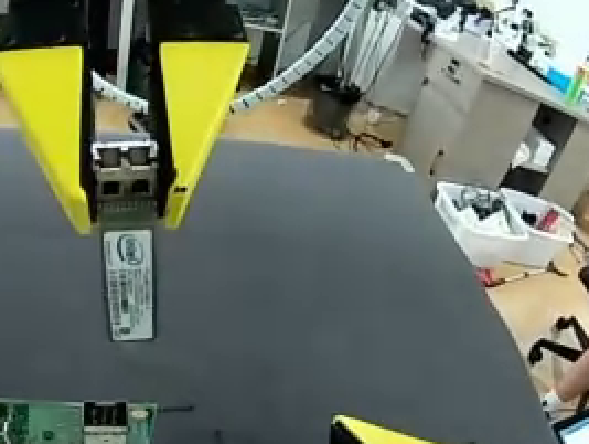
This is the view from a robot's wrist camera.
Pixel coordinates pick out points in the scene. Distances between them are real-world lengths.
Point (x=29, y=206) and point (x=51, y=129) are 1.2 ft apart.
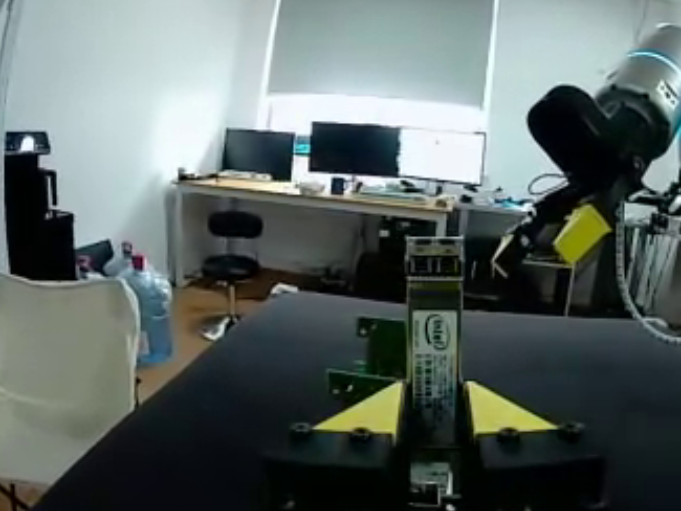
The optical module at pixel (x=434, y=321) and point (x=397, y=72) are 10.2 ft apart.
